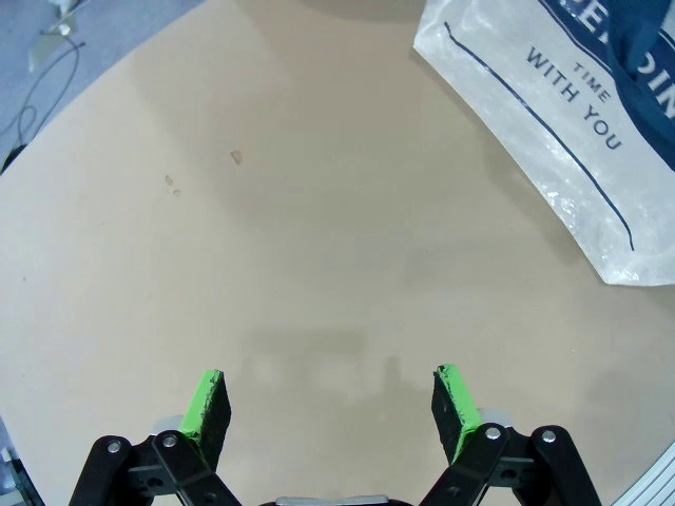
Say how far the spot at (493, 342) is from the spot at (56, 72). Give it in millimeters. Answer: About 2260 mm
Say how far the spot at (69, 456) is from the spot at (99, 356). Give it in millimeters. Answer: About 113 mm
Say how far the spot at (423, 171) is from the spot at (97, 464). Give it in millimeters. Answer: About 249 mm
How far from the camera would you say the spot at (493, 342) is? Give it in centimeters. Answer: About 23.6 cm
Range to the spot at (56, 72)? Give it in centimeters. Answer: About 145.5 cm
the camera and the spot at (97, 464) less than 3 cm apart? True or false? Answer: False
